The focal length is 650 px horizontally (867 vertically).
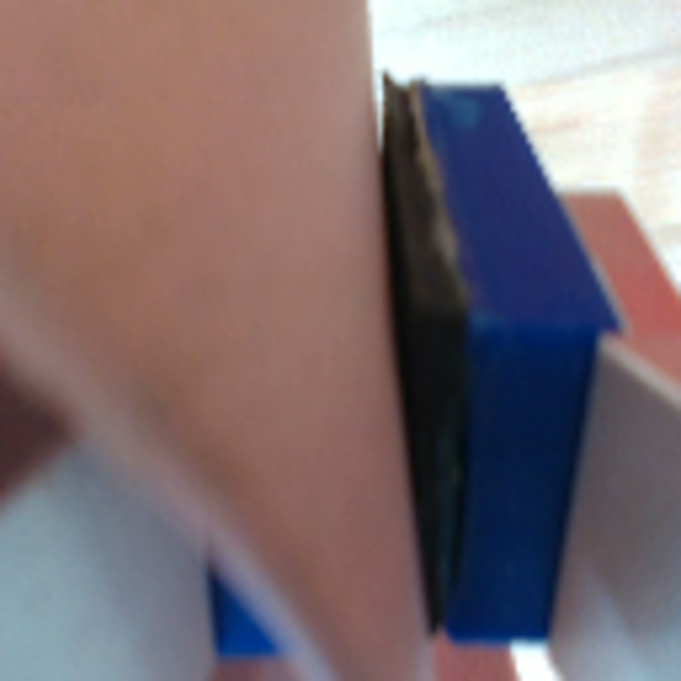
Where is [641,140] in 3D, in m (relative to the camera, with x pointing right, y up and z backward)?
(0.088, 0.043, -0.194)

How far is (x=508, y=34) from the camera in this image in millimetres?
182

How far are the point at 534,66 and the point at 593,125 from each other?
2.3cm

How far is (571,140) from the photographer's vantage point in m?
0.194

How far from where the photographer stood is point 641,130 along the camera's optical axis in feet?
0.631

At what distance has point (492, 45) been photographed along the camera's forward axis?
18.3cm

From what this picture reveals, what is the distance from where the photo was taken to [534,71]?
0.609 feet

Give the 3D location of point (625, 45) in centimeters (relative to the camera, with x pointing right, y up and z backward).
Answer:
(7.8, 6.0, -18.2)

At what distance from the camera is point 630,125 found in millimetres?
192

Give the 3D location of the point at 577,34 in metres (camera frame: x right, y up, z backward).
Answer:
(0.064, 0.062, -0.181)

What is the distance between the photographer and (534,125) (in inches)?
7.58

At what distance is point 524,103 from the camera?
0.623 ft

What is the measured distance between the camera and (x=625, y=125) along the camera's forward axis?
192mm
